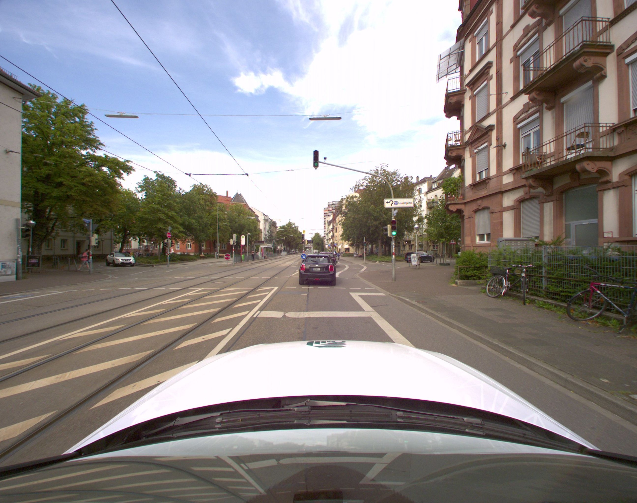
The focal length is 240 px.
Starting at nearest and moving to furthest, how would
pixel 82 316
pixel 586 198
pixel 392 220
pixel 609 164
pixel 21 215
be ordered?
pixel 82 316
pixel 609 164
pixel 586 198
pixel 21 215
pixel 392 220

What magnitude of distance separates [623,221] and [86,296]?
18336 millimetres

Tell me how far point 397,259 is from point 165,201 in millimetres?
33173

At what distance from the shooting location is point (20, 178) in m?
12.9

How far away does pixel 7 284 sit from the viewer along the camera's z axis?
11.3 meters

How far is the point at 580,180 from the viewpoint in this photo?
30.0ft

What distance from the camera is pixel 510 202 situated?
12.4 meters

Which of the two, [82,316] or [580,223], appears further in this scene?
[580,223]

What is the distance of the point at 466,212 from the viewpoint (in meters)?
15.6

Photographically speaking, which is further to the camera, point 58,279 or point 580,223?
point 58,279

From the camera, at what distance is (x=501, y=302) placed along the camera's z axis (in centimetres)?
659

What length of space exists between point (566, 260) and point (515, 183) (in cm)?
823

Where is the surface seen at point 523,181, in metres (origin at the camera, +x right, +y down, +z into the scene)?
(9.73, -3.31, 11.57)

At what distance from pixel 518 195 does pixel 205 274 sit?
60.8ft

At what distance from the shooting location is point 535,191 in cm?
1102

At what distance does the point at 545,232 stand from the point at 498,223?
261 cm

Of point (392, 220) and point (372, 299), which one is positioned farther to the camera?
point (392, 220)

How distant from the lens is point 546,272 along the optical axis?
602cm

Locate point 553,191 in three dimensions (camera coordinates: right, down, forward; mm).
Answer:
(9788, -2439, 10126)

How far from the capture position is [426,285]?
10124mm

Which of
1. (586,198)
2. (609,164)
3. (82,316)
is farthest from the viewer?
(586,198)

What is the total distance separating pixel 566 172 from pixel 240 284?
47.8 ft

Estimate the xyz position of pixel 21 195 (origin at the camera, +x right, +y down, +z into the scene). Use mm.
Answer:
(-16373, -2908, 12933)
